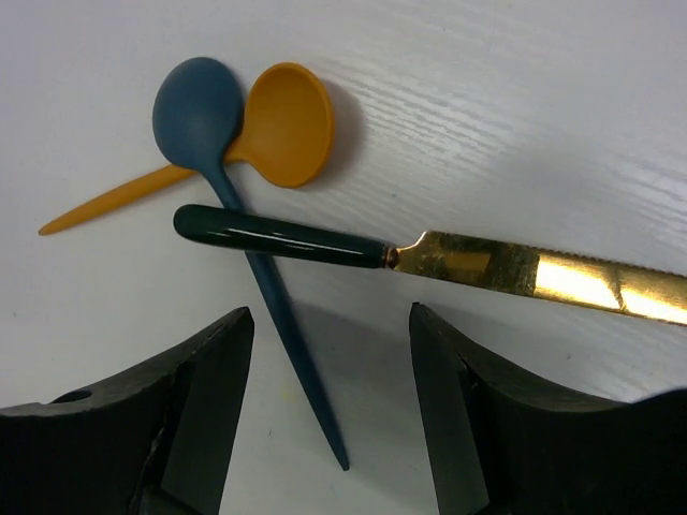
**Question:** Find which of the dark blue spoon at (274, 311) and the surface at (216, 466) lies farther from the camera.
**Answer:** Looks like the dark blue spoon at (274, 311).

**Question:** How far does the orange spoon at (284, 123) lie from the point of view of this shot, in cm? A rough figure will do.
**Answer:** 15cm, roughly.

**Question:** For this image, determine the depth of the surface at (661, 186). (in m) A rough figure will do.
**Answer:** I'd estimate 0.12m.

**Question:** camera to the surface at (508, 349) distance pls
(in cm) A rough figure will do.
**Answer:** Roughly 14cm from the viewpoint.

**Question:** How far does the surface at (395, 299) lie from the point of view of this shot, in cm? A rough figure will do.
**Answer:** The surface at (395, 299) sits about 15cm away.

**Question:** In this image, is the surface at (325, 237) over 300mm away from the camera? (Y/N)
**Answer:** N

